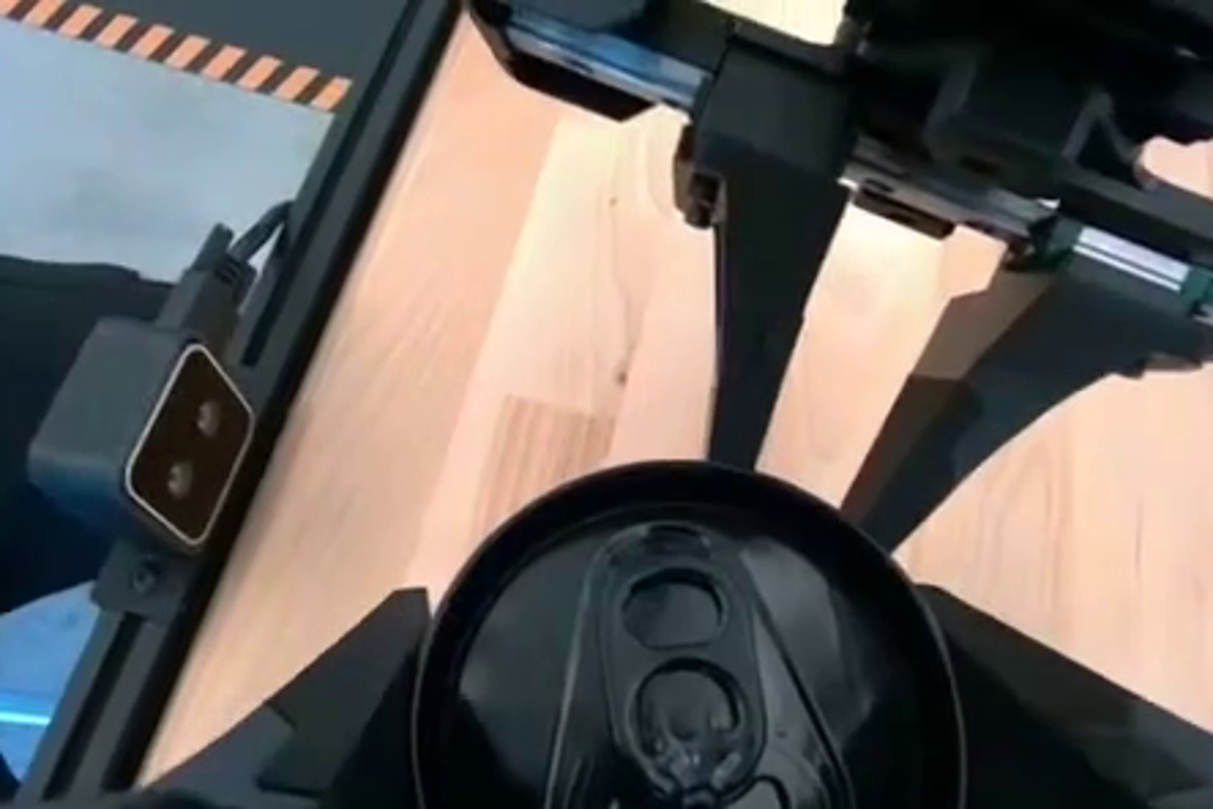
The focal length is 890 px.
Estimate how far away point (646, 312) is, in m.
0.287
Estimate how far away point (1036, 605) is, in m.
0.255
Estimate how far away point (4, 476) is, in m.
0.461
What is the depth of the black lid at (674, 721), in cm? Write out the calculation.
Real size ≈ 5.2 cm
Edge pixels: (416, 721), (957, 721)
Apparent size = 957 - 416 = 541 px
Distance = focal length * real size / apparent size = 890 * 5.2 / 541 = 8.6 cm
